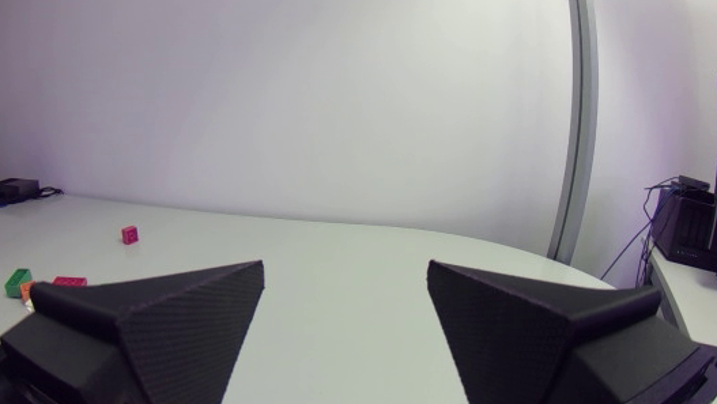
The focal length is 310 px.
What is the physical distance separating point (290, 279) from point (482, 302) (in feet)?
1.443

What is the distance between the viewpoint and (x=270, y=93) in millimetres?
723

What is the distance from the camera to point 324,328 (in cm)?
36.7

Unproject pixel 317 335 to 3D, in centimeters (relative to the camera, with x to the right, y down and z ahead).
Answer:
(-4.9, 16.3, 35.2)

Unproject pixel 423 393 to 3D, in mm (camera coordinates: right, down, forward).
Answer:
(67, 194, 266)

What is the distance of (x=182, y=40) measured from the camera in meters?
0.665

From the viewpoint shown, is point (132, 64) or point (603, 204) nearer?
point (132, 64)

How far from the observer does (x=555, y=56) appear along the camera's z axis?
28.59 inches

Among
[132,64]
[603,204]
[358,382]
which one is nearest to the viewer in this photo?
[358,382]

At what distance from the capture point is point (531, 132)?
0.782 meters

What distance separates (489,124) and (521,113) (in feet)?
0.378

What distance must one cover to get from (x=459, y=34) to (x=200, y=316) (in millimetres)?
852

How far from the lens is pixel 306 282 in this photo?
0.481 m

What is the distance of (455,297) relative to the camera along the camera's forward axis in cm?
9.5

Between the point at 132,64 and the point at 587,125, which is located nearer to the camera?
the point at 587,125

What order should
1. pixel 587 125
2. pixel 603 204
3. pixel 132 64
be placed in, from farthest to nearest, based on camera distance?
pixel 603 204, pixel 132 64, pixel 587 125

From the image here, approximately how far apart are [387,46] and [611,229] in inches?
39.63

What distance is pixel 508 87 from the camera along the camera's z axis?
748 mm

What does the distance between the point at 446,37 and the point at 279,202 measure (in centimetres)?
62.2

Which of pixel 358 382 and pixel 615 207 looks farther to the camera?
pixel 615 207

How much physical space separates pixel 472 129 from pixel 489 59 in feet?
0.678

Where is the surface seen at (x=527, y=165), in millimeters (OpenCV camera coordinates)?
(492, -102, 805)

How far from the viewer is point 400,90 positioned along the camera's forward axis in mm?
740
